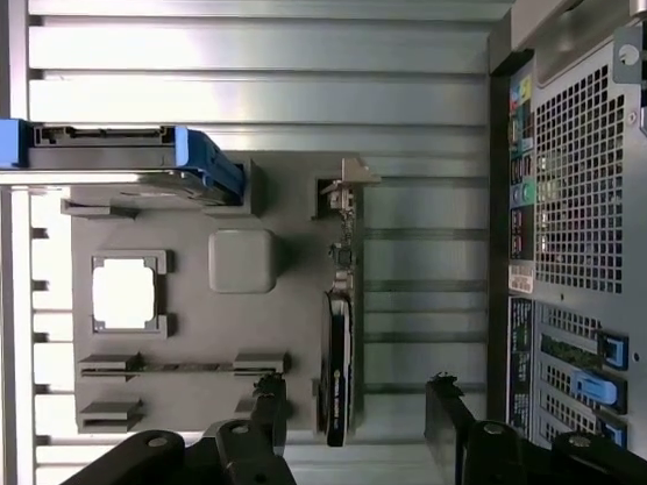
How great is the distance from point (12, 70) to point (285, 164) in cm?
22.0

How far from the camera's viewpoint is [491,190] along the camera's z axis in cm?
33.2

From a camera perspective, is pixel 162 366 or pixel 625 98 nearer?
pixel 625 98

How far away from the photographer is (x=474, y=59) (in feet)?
1.14

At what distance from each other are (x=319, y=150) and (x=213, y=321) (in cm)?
15.1

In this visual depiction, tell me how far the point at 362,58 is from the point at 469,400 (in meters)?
0.27

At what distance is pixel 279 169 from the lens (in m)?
0.35

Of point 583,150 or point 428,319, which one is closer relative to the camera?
point 583,150

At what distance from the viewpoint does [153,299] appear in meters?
0.33

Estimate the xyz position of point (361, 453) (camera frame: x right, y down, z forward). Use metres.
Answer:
(0.029, 0.163, 0.349)

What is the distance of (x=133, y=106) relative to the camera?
13.85 inches

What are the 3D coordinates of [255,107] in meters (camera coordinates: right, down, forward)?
(-0.051, -0.102, 0.350)

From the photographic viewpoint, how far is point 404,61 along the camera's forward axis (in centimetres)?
34.8

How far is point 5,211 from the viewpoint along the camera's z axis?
1.147 feet

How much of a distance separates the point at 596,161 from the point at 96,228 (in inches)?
12.95

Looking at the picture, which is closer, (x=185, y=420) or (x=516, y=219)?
(x=516, y=219)

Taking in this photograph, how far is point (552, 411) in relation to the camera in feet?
1.00

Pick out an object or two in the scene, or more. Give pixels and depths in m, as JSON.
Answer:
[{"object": "gpu", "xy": [336, 356], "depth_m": 0.268}]
